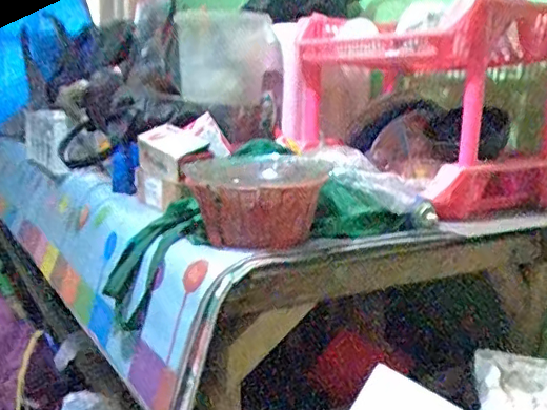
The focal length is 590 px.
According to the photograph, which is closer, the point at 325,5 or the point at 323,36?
the point at 323,36

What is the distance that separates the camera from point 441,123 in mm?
1110

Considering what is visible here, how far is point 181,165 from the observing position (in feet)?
3.00

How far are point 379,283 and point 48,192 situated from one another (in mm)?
1001

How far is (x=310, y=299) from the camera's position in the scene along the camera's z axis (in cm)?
80.9

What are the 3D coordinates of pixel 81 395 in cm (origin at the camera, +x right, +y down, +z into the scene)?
(-36.4, 36.2, 109.6)

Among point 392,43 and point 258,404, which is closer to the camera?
point 258,404

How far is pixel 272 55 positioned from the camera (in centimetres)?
121.3

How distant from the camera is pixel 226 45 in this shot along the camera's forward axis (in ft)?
3.77

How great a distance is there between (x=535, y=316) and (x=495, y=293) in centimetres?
11.3

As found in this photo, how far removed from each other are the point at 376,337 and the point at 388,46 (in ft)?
1.72

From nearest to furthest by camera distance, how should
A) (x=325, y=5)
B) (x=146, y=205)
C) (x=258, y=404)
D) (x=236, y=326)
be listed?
(x=236, y=326)
(x=258, y=404)
(x=146, y=205)
(x=325, y=5)

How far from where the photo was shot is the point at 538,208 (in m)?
1.02

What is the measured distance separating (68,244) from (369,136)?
0.67 m

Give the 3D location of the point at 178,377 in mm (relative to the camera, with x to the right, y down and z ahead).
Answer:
(-123, 223, 750)

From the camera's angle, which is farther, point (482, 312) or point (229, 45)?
point (229, 45)

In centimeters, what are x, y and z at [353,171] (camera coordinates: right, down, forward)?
(11.9, -4.9, 87.4)

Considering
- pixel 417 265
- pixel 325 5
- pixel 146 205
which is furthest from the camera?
pixel 325 5

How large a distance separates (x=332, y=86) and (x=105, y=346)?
693mm

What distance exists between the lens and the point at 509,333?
3.524 ft

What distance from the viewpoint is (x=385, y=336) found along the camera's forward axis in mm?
958

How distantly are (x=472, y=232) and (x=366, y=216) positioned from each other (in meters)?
0.22

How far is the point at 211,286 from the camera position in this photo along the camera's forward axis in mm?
731
